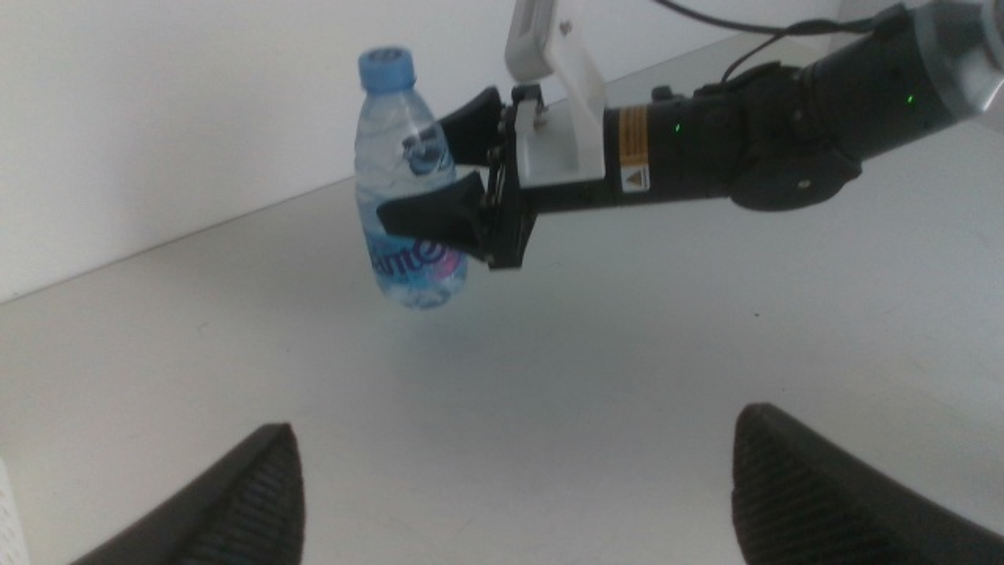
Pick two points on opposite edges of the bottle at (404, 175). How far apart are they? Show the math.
Actual size ≈ 15.4 cm
Opposite edges: (388, 47), (421, 308)
Apparent size = √((421 − 388)² + (308 − 47)²) = 263 px
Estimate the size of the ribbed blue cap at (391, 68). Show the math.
Actual size ≈ 2.8 cm
Opposite edges: (359, 72), (412, 67)
Apparent size = √((412 − 359)² + (72 − 67)²) = 53 px
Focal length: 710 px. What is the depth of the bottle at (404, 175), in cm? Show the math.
Depth = focal length × actual size ÷ apparent size = 710 × 15.4 ÷ 263 = 41.6 cm
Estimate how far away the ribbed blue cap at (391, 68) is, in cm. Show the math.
Depth = focal length × actual size ÷ apparent size = 710 × 2.8 ÷ 53 = 37.5 cm
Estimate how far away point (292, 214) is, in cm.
63.7
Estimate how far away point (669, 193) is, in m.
0.378
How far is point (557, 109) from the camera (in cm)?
39.3
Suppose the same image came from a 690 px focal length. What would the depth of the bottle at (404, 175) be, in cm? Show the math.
Depth = focal length × actual size ÷ apparent size = 690 × 15.4 ÷ 263 = 40.4 cm
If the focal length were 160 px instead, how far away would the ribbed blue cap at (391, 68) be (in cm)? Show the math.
Depth = focal length × actual size ÷ apparent size = 160 × 2.8 ÷ 53 = 8.5 cm
